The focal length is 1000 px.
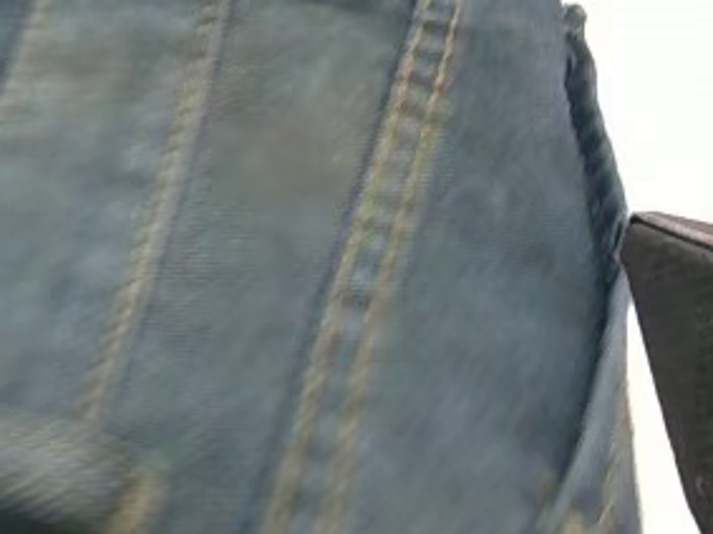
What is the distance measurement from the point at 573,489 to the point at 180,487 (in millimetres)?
70

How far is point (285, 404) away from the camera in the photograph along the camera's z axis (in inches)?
6.66

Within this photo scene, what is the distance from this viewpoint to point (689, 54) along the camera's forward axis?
274 mm

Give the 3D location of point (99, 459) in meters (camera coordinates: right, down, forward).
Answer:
(-0.040, 0.030, 0.153)

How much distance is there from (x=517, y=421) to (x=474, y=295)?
2.5cm

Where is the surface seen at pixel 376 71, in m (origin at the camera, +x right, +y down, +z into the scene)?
(0.004, -0.040, 0.207)

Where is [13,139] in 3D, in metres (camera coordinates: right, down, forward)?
(-0.069, -0.026, 0.192)

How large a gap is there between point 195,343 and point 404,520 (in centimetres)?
4.5

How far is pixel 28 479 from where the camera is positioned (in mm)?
147

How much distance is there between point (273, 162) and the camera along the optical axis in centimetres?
19.4

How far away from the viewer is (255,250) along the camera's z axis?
0.184 m

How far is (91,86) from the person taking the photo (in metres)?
0.199

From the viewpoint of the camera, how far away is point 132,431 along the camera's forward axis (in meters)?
0.158

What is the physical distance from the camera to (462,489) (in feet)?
0.564

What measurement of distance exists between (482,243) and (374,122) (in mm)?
32

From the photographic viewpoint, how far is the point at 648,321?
103 millimetres

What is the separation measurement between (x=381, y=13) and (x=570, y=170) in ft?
0.170
